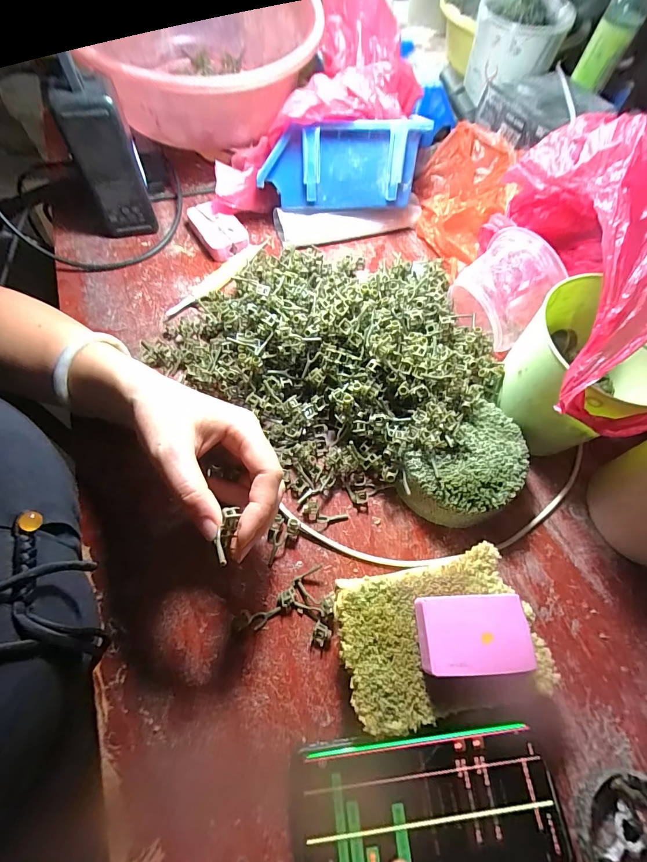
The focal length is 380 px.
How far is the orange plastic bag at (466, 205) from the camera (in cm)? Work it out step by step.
Edges: (498, 133), (430, 249)
Physical size ≈ 16.6 cm
Size in pixels = √((498 - 430)² + (249 - 133)²) = 134 px
Depth = focal length · physical size / size in pixels = 380 · 16.6 / 134 = 47.1 cm
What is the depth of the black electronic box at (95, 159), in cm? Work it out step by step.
Edges: (66, 87), (136, 236)
Physical size ≈ 15.6 cm
Size in pixels = √((136 - 66)² + (236 - 87)²) = 165 px
Depth = focal length · physical size / size in pixels = 380 · 15.6 / 165 = 35.9 cm
